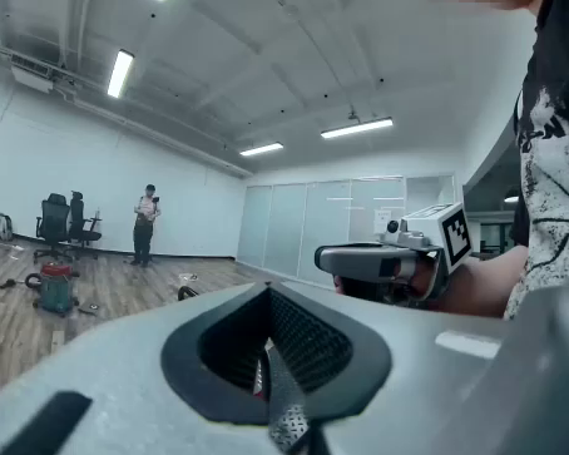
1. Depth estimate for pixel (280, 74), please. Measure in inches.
105.6in, roughly.
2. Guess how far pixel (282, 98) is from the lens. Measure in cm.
The depth is 337.2cm.
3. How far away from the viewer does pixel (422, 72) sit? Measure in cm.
The depth is 210.3cm.
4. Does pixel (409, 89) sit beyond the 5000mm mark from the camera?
no
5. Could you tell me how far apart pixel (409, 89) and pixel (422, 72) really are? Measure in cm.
Around 39.3cm.
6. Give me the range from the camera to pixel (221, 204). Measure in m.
Approximately 5.477m.
